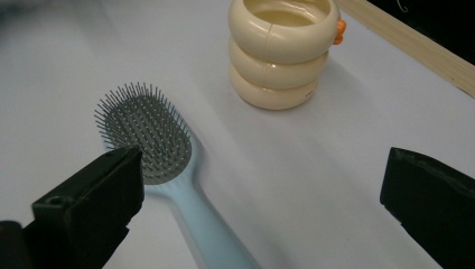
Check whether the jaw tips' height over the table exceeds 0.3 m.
no
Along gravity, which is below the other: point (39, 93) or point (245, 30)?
point (39, 93)
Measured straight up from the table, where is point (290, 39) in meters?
0.092 m
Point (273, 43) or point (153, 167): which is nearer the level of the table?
point (153, 167)
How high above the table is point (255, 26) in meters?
0.096 m
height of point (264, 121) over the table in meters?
0.000 m
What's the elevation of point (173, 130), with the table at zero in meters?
0.021 m
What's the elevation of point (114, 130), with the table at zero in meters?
0.021 m
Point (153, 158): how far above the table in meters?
0.019 m
